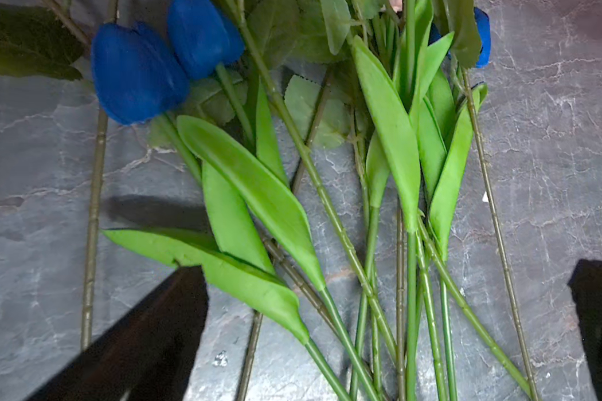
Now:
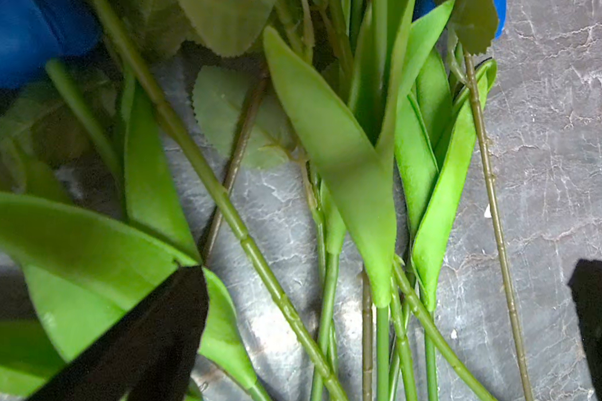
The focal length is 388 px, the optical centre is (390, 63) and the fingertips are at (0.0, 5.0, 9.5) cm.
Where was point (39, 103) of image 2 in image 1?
[206, 90]
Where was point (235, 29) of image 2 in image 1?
[330, 44]
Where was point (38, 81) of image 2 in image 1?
[208, 76]
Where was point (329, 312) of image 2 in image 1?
[371, 256]
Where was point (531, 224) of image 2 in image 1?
[520, 211]
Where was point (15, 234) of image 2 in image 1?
[214, 149]
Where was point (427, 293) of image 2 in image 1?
[441, 246]
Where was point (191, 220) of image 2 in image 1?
[285, 174]
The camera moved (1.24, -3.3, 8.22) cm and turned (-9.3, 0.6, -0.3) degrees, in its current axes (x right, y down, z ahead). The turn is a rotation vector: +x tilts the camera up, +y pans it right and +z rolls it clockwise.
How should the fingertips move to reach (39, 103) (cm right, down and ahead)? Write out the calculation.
Match in image 1: (206, 90)
Lens distortion: small
With the camera's turn undone = (206, 90) rotated by (9.3, -0.6, 0.3) degrees = (201, 26)
Shift in x = 201 - 39 = 162 px
Pixels from centre = 201 - 390 = -189 px
Depth = (focal length * move right - pixels from centre * move ahead) / shift = (388 * 1.24 - (-189) * 8.22) / 162 = (481.12 - (-1553.58)) / 162 = 2034.7 / 162 = 12.6 cm
Right of the camera = (x - centre x) * depth / focal length = (39 - 390) * 12.6 / 388 = -11.4 cm
Down from the camera = (y - centre y) * depth / focal length = (103 - 63) * 12.6 / 388 = 1.3 cm
From the fingertips = (right, down, depth) - fingertips = (-11.4, 1.3, 12.6) - (0.0, 5.0, 9.5) = (-11.4, -3.7, 3.1) cm
Is that point where the fingertips would close? no
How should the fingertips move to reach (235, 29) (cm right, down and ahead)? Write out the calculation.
Match in image 1: (330, 44)
Lens distortion: small
With the camera's turn undone = (330, 44) rotated by (9.3, -0.6, 0.3) degrees = (325, -21)
Shift in x = 325 - 235 = 90 px
Pixels from centre = 325 - 390 = -65 px
Depth = (focal length * move right - pixels from centre * move ahead) / shift = (388 * 1.24 - (-65) * 8.22) / 90 = (481.12 - (-534.3)) / 90 = 1015.42 / 90 = 11.3 cm
Right of the camera = (x - centre x) * depth / focal length = (235 - 390) * 11.3 / 388 = -4.5 cm
Down from the camera = (y - centre y) * depth / focal length = (29 - 63) * 11.3 / 388 = -1.0 cm
From the fingertips = (right, down, depth) - fingertips = (-4.5, -1.0, 11.3) - (0.0, 5.0, 9.5) = (-4.5, -6.0, 1.8) cm
Is that point where the fingertips would close? no
